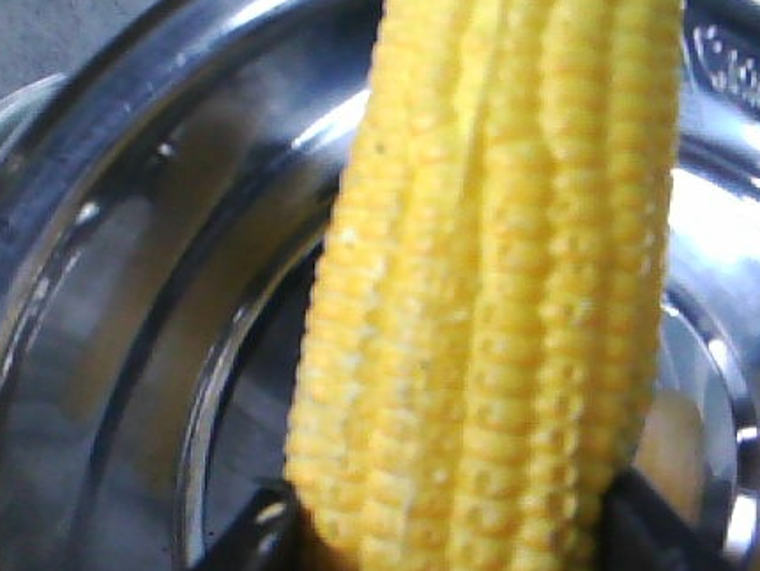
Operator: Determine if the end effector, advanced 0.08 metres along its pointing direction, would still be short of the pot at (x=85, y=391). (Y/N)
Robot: Y
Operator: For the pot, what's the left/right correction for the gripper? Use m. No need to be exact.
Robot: left by 0.09 metres
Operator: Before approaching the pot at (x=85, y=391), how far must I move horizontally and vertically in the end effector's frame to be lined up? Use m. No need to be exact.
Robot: left by 0.09 metres; down by 0.03 metres
